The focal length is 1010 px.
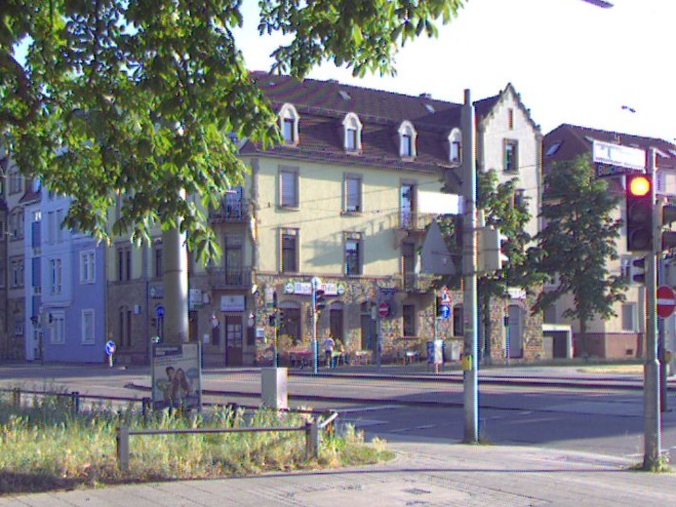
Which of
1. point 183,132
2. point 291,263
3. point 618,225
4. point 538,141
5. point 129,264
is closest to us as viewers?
point 183,132

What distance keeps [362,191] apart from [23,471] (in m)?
53.1

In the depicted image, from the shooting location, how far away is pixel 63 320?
226 feet

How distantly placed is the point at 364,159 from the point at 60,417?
49.3 metres

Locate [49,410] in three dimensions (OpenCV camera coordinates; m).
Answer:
(-4.10, 2.12, 13.91)

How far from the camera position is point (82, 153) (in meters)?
12.1

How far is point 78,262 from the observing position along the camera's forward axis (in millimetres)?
67516

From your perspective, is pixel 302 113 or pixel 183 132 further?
pixel 302 113

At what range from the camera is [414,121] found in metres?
65.5

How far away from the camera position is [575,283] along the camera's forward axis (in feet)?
165

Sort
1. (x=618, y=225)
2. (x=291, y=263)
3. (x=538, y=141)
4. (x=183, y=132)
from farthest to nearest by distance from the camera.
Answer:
1. (x=538, y=141)
2. (x=291, y=263)
3. (x=618, y=225)
4. (x=183, y=132)

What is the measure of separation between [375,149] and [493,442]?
49337mm

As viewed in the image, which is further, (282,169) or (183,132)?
(282,169)

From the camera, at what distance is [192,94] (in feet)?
38.3

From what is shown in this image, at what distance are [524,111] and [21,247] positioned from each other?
124ft

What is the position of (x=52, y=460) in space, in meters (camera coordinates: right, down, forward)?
(-2.50, 1.74, 8.55)

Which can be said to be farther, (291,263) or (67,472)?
(291,263)

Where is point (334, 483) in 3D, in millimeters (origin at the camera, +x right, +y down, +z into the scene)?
(-36, 1868, 8459)

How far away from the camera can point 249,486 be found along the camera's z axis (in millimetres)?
8171

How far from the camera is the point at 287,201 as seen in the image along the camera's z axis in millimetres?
57241

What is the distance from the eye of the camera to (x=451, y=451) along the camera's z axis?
37.4 feet

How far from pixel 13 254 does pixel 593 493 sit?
73003 mm

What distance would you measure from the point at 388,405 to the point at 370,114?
4489cm
